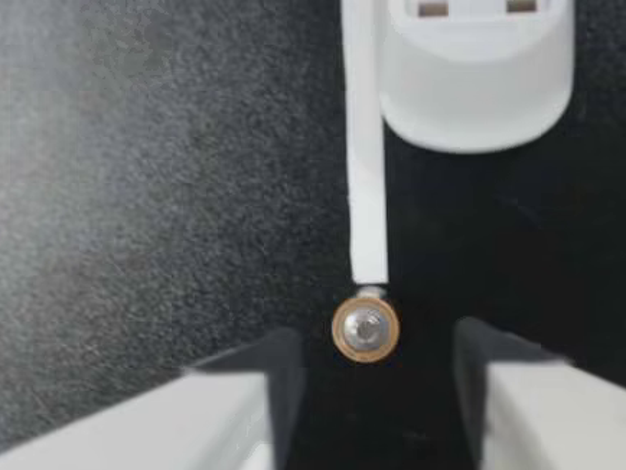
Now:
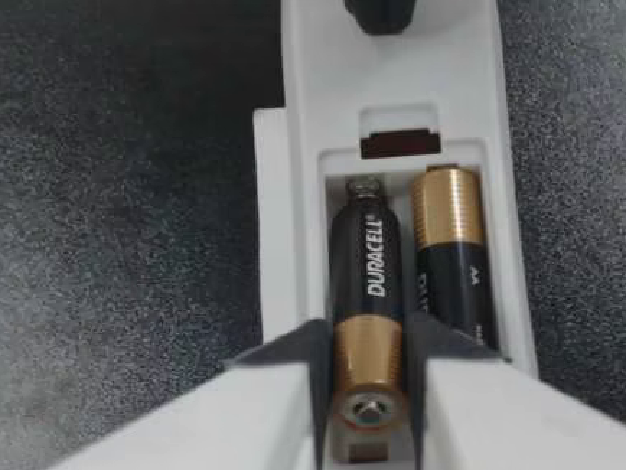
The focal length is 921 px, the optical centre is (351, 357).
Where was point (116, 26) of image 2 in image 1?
out of view
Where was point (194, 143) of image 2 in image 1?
out of view
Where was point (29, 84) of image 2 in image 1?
out of view
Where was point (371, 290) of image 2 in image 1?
out of view
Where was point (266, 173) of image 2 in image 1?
out of view
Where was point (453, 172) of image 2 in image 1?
out of view
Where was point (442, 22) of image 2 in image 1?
out of view
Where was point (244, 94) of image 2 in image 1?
out of view
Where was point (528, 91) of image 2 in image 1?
out of view
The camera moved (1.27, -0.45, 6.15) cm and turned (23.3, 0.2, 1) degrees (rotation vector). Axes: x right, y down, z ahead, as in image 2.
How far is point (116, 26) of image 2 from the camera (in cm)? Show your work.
Same point in image 1: out of view, so can't triangulate
Estimated depth ≈ 22.2 cm
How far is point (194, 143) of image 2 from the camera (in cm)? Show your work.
Same point in image 1: out of view, so can't triangulate
Estimated depth ≈ 21.3 cm
